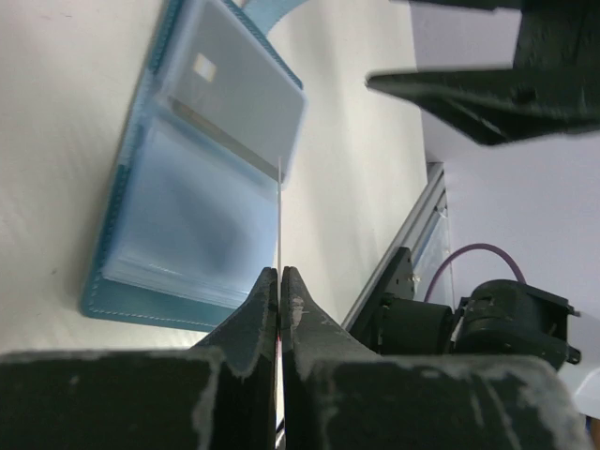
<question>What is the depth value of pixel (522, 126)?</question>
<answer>Maybe 19.8 cm.</answer>
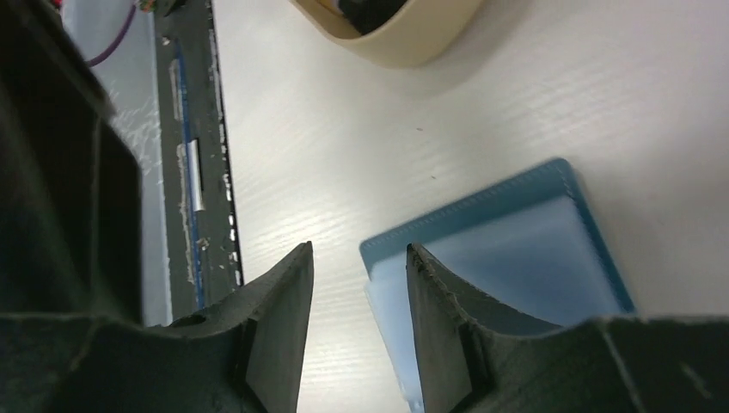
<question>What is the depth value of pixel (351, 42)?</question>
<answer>Maybe 16.2 cm.</answer>
